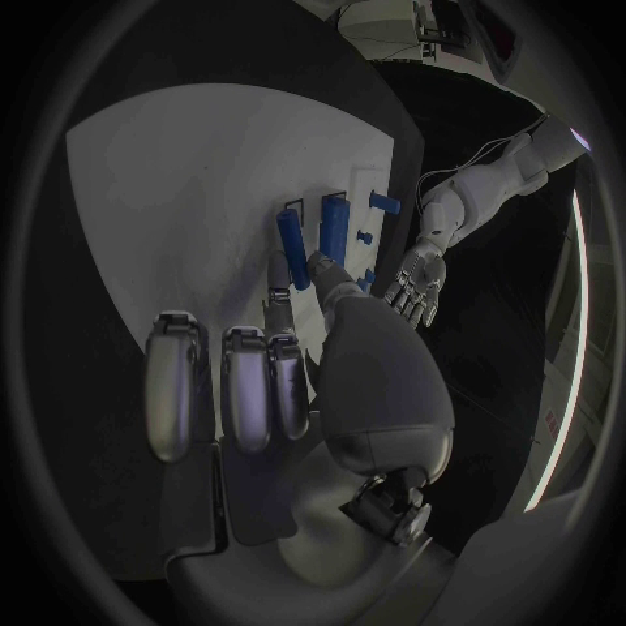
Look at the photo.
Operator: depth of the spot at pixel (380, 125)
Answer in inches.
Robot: 8 inches.
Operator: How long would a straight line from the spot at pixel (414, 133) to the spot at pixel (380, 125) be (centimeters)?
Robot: 26 centimeters.
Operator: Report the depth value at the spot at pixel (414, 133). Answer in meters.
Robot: 0.32 meters.
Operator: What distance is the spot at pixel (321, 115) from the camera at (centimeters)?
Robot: 12 centimeters.
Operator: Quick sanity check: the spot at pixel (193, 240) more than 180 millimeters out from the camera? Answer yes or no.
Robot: No.
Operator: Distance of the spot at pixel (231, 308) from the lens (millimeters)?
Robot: 129 millimeters.
